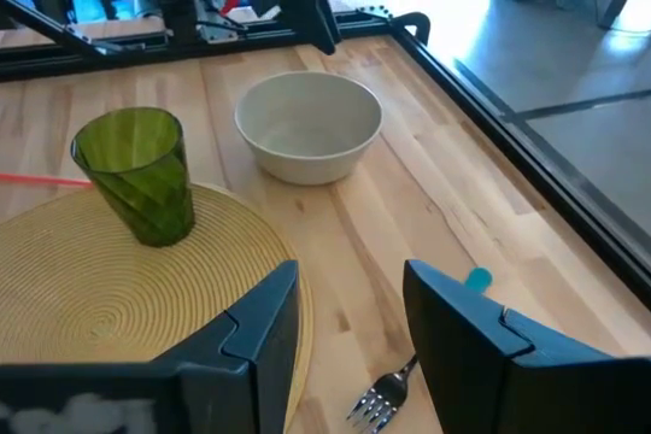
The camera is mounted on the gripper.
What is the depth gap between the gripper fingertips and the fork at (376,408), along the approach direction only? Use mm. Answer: 133 mm.
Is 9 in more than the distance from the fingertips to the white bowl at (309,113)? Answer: No.
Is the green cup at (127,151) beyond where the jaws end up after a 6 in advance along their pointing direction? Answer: Yes.
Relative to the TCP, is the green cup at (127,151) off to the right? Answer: No.
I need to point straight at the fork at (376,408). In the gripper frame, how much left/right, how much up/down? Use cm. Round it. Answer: 3 cm to the right, 19 cm down.
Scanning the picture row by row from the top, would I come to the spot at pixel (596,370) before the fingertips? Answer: No.
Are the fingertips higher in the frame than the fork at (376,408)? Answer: Yes.
